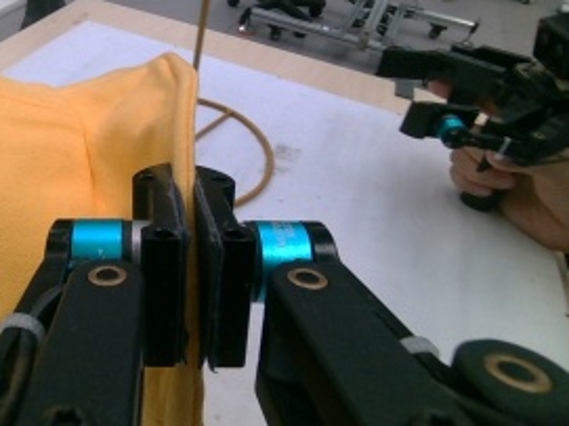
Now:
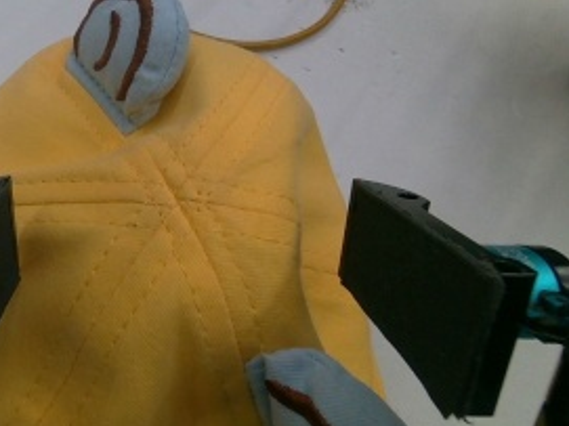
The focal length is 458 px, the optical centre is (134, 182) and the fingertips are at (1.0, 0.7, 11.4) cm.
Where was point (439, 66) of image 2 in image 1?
[353, 201]
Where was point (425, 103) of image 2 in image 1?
[352, 227]
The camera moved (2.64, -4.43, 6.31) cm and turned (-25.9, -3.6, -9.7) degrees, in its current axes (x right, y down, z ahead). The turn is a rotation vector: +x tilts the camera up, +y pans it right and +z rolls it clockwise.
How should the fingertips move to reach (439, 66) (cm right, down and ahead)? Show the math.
In image 1: (353, 201)
Lens distortion: small
Corrected for the turn = (353, 201) rotated by (25.9, 3.6, 9.7) degrees = (418, 26)
Parallax in y = 26 - 66 = -40 px
Pixels from centre = 26 - 182 = -156 px
Depth = (focal length × move down - pixels from centre × move ahead) / parallax = (458 × (-4.43) - (-156) × 6.31) / (-40) = (-2028.94 - (-984.36)) / (-40) = -1044.58 / (-40) = 26.1 cm
Right of the camera ≈ 17.6 cm
Down from the camera ≈ -6.7 cm
From the fingertips = (right, down, depth) - fingertips = (17.6, -6.7, 26.1) - (1.0, 0.7, 11.4) = (16.6, -7.4, 14.7) cm
Would closing now pinch that exact spot? no
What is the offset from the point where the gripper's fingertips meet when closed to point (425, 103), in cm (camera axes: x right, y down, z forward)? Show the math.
In image 1: (352, 227)
Lens distortion: small
Corrected for the turn = (352, 227) rotated by (25.9, 3.6, 9.7) degrees = (406, 55)
Parallax in y = 55 - 103 = -48 px
Pixels from centre = 55 - 182 = -127 px
Depth = (focal length × move down - pixels from centre × move ahead) / parallax = (458 × (-4.43) - (-127) × 6.31) / (-48) = (-2028.94 - (-801.37)) / (-48) = -1227.57 / (-48) = 25.6 cm
Right of the camera = (x - centre x) × depth / focal length = (425 - 134) × 25.6 / 458 = 16.3 cm
Down from the camera = (y - centre y) × depth / focal length = (103 - 182) × 25.6 / 458 = -4.4 cm
From the fingertips = (right, down, depth) - fingertips = (16.3, -4.4, 25.6) - (1.0, 0.7, 11.4) = (15.3, -5.1, 14.2) cm
Would closing now pinch that exact spot? no
